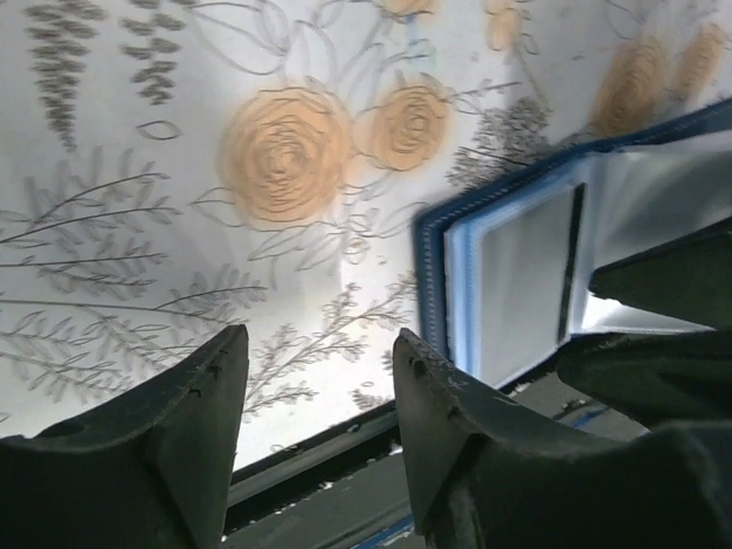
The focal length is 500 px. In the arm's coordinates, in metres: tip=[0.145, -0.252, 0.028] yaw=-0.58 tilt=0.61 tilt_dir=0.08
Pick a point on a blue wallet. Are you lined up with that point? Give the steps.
Blue wallet: at (719, 118)
Going straight down, the gripper lands at: (288, 305)
Gap right in the picture ≈ 0.216 m
Gap up in the picture ≈ 0.040 m
Picture right, in the arm's axes = (cos(yaw), sin(yaw)) = (cos(-0.58), sin(-0.58)) = (0.836, -0.548)
Picture up, in the arm's axes = (-sin(yaw), cos(yaw)) = (0.548, 0.836)
Move = gap right * picture right + gap up * picture up = 0.216 * (0.836, -0.548) + 0.040 * (0.548, 0.836) = (0.202, -0.085) m
Target = tip + move = (0.145, -0.252) + (0.202, -0.085) = (0.347, -0.337) m
Distance to move = sqrt(0.202^2 + (-0.085)^2) = 0.219 m
Lined up (within 0.02 m)? 0.219 >= 0.02, so no
